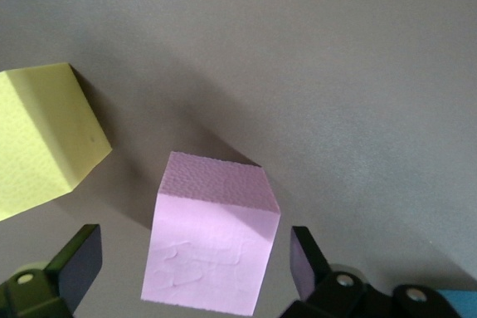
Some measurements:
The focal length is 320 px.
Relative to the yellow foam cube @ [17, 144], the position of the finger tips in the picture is lower.
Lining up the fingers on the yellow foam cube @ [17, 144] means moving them 77 mm left and 54 mm up.
